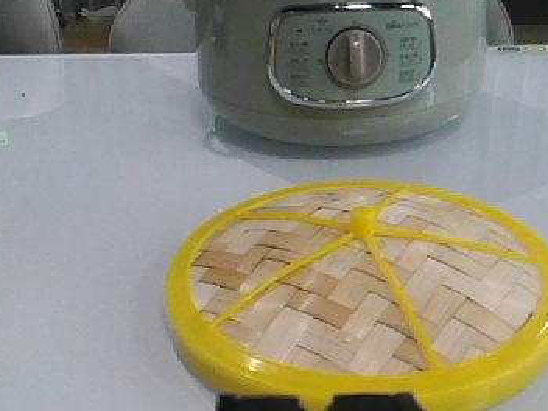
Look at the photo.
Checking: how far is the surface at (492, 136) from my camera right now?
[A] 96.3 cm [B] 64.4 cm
[B]

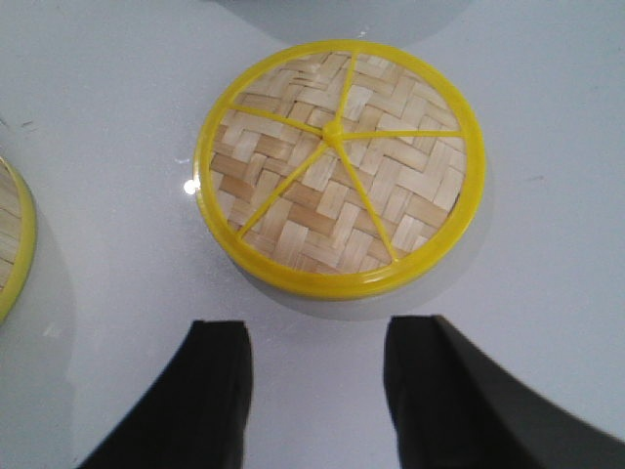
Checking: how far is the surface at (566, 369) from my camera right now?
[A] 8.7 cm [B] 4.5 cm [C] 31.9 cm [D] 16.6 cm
[C]

